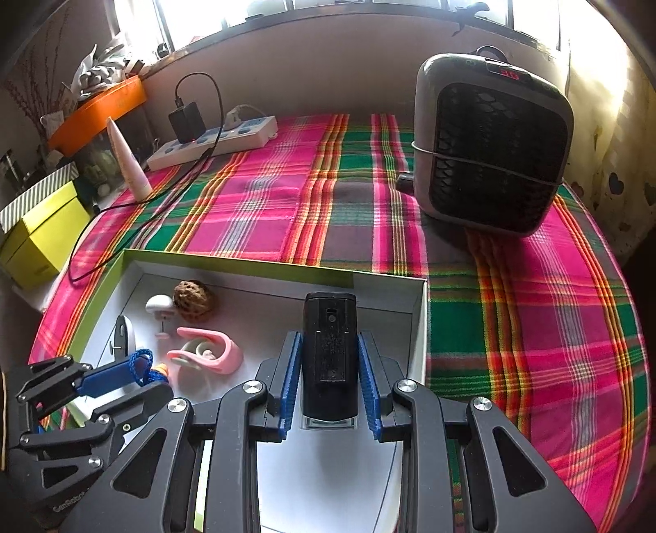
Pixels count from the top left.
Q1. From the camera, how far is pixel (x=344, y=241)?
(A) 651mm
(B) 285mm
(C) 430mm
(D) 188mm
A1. D

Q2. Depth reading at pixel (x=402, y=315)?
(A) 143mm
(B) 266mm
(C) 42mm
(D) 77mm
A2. A

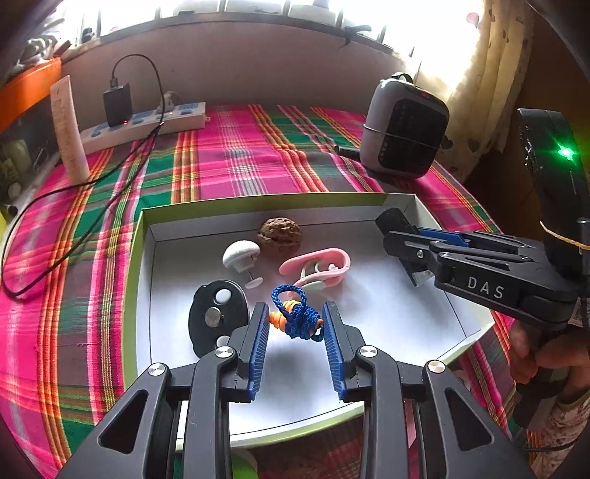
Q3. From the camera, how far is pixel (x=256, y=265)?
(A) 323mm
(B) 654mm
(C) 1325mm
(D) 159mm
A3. D

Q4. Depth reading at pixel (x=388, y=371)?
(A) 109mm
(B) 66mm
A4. B

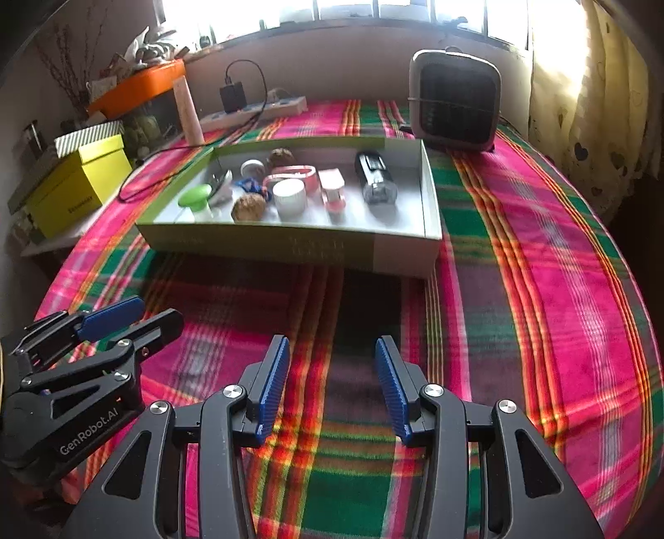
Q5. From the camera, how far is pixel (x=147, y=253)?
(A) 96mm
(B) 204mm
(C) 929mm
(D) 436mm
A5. B

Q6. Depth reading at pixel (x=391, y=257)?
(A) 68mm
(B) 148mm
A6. B

